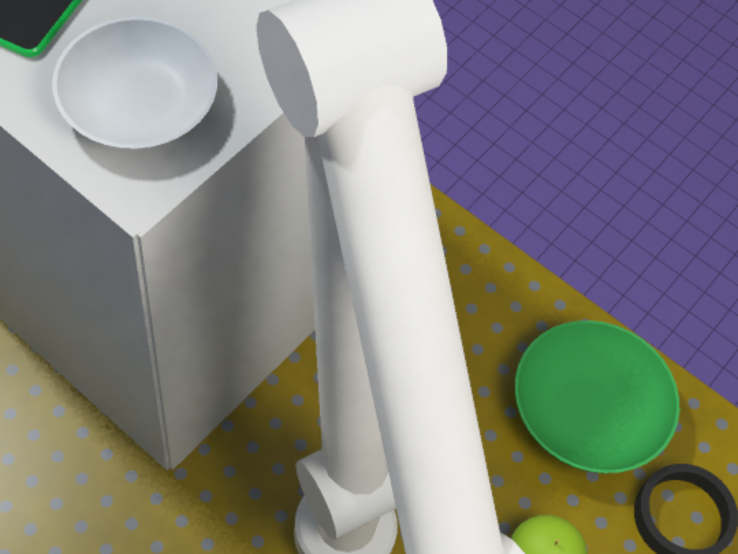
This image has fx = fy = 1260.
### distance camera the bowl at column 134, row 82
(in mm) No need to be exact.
868 mm.

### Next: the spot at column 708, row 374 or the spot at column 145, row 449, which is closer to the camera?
The spot at column 145, row 449.

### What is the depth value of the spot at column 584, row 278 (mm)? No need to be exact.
2326 mm.

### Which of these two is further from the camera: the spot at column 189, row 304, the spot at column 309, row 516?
The spot at column 309, row 516.

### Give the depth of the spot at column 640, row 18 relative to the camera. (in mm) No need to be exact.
2640 mm.

